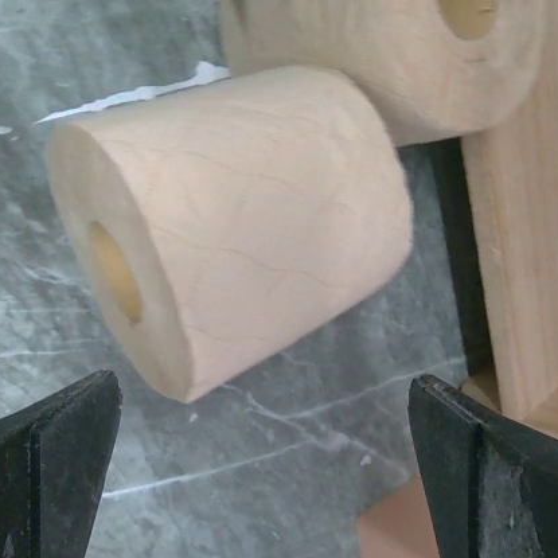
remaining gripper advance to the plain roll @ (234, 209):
52 millimetres
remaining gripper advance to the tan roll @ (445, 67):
125 millimetres
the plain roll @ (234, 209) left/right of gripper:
left
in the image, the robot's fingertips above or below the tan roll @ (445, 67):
below
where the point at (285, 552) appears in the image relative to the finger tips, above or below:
below
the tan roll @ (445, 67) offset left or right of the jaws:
right 66 millimetres
